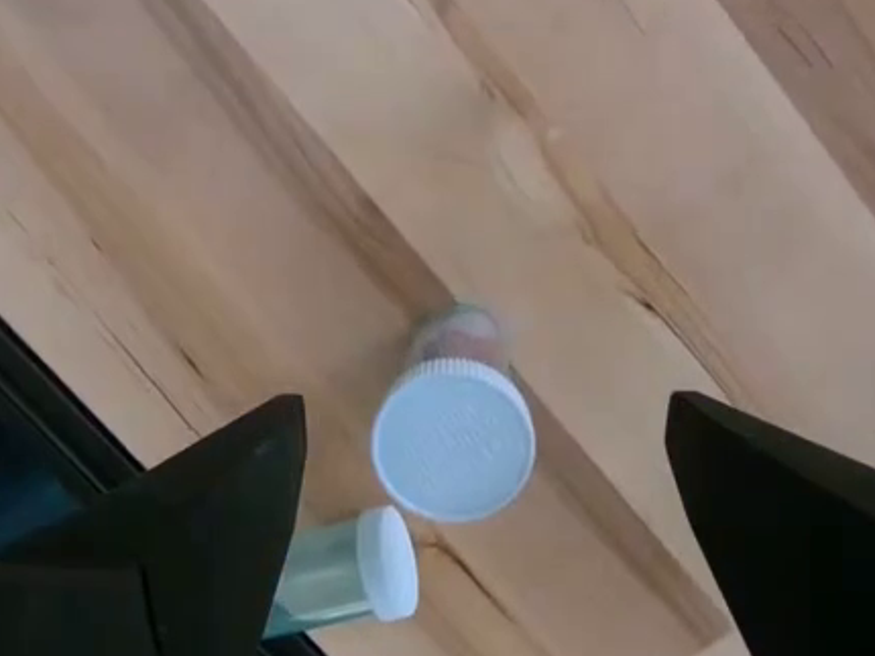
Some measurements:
how far to strafe and how far to raise or lower to aim at the white cap at (x=452, y=447)
Use m.
=> 0.008 m left; 0.003 m down
The white cap at (x=452, y=447) — depth? Use m.
=> 0.106 m
